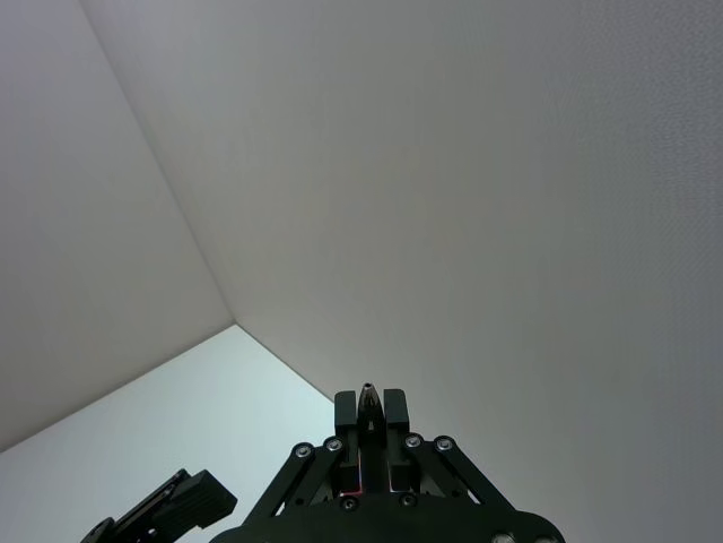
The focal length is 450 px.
**Work out whether point (670, 347) or point (376, 62) is the more distant one.**
point (376, 62)

**How far off is point (95, 281) from whoever took this picture?**
72.2 centimetres

**How far off is point (251, 216) from whoever took this picture?**
48.2 centimetres

